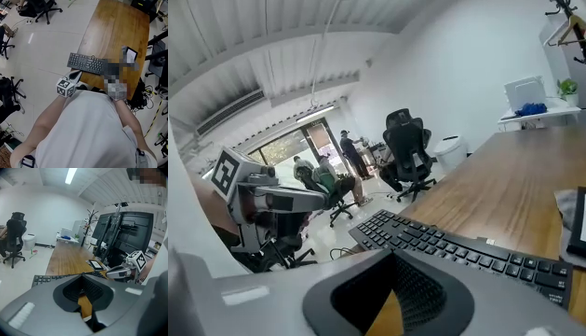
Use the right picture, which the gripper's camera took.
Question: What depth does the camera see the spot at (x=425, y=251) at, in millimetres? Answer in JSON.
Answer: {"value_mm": 187}

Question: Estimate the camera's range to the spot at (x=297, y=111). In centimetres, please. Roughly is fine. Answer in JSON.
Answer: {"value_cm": 363}

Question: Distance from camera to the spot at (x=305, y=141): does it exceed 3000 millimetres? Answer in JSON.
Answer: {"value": true}

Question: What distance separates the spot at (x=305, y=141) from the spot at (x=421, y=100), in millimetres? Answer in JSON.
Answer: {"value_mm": 3545}

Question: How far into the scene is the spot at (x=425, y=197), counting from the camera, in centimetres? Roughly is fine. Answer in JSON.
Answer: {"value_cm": 39}

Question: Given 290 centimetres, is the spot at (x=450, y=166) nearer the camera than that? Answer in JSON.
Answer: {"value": true}

